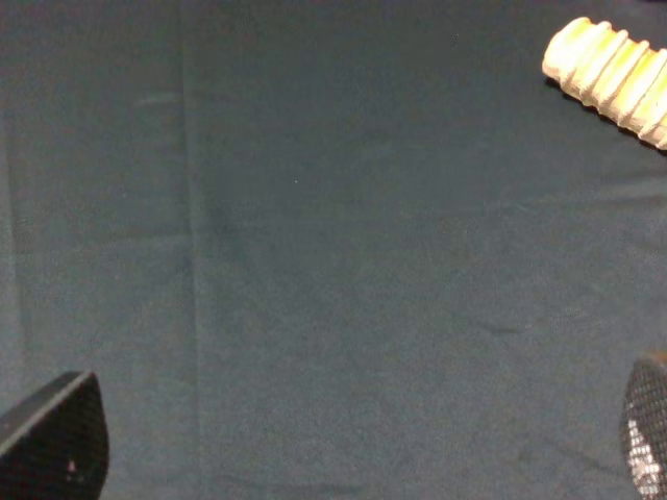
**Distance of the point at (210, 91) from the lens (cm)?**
47.8 centimeters

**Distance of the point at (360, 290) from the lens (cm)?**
40.2 centimeters

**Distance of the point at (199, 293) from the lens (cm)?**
39.9 centimeters

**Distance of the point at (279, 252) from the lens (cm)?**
41.7 centimeters

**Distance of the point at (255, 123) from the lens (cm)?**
46.6 centimeters

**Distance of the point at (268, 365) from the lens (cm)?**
37.2 centimeters

